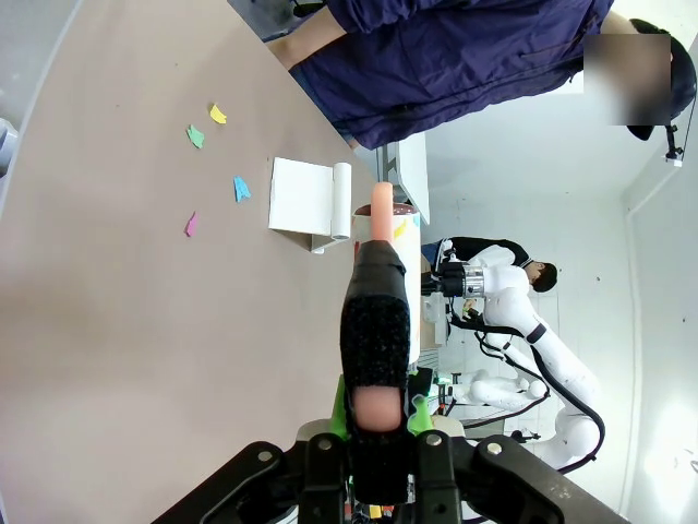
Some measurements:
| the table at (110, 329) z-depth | 27.3 centimetres |
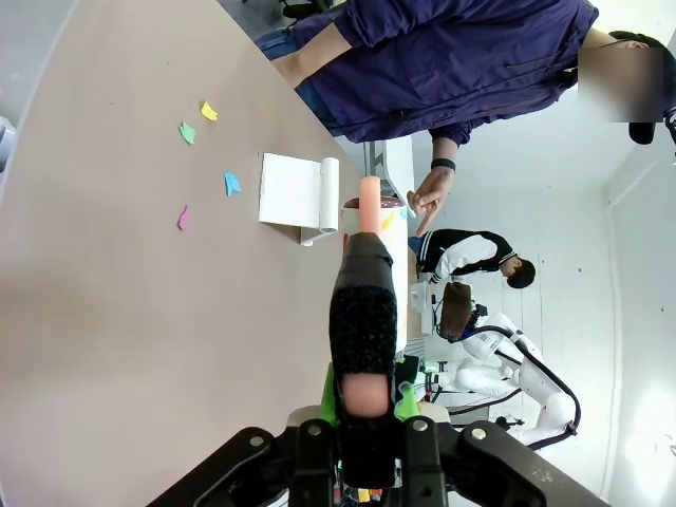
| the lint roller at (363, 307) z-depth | 9.3 centimetres |
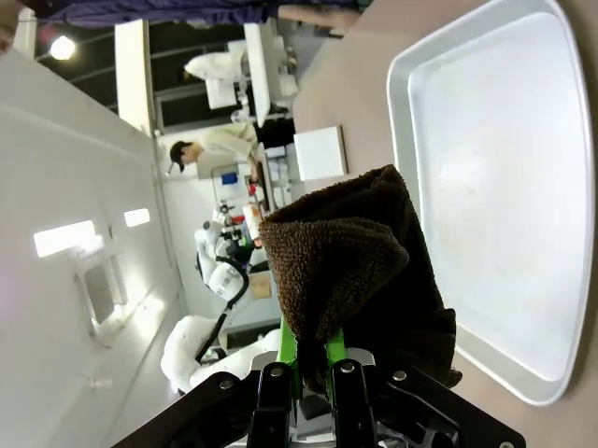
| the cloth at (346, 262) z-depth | 12.2 centimetres |
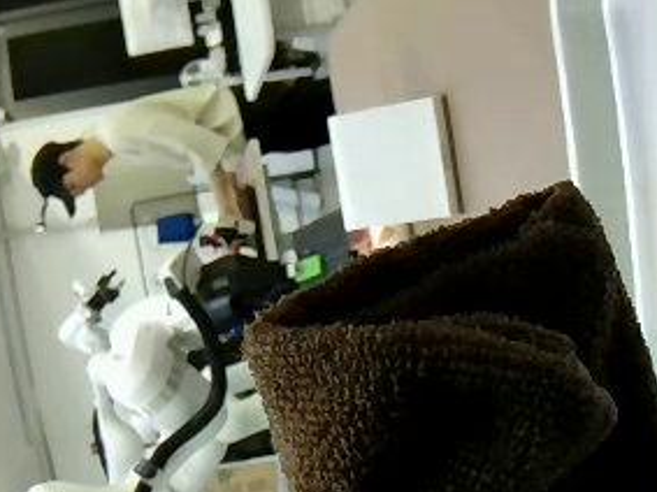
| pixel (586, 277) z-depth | 13.7 centimetres |
